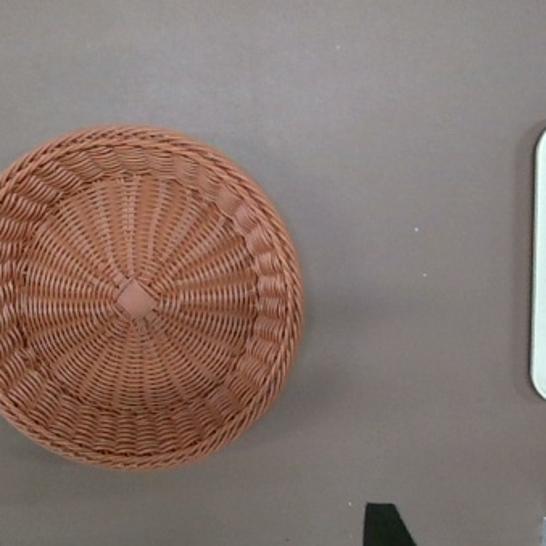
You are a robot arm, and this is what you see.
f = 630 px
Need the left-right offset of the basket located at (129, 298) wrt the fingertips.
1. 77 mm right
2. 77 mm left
2
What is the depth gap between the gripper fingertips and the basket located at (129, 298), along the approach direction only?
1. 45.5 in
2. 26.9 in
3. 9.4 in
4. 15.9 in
4
